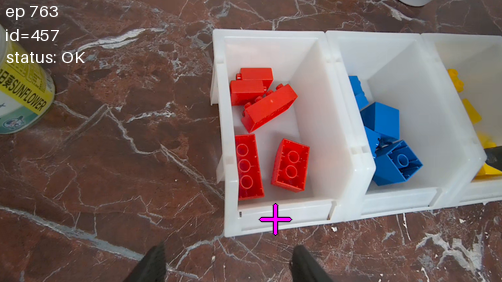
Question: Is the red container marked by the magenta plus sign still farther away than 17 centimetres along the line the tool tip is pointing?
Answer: no

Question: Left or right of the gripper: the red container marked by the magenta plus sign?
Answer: right

